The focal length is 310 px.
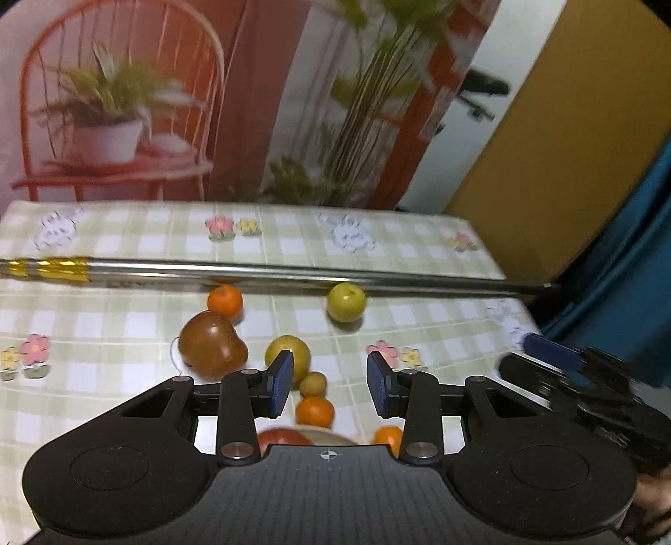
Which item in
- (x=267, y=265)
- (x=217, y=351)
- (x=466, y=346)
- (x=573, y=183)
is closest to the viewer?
(x=217, y=351)

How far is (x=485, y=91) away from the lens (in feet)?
2.355

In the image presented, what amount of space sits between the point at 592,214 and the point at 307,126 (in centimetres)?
62.3

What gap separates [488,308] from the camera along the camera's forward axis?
492 mm

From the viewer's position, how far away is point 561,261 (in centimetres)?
56.4

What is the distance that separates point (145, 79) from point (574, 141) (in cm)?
79.5

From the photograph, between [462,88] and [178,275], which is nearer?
[178,275]

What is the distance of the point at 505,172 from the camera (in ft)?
1.830

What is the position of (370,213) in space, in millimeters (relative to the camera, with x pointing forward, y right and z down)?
(566, 75, -129)

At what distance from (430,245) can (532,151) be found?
0.303m

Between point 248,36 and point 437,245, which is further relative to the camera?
point 437,245

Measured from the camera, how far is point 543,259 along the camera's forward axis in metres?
0.588

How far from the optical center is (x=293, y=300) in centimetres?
38.4

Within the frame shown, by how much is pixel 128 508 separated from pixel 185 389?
53 mm

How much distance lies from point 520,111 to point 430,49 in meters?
0.222

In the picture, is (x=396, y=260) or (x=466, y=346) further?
(x=396, y=260)

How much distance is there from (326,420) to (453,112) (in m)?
0.989

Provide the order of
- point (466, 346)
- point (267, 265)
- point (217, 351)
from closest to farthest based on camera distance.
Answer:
point (217, 351) < point (267, 265) < point (466, 346)

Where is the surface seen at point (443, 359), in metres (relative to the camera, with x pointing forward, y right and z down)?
(0.394, 0.152, 0.101)

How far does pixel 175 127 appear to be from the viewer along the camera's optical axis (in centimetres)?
48.2

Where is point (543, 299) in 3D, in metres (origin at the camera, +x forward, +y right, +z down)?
(0.650, 0.529, 0.039)

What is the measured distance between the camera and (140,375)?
0.263 metres

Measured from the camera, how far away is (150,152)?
0.496 meters
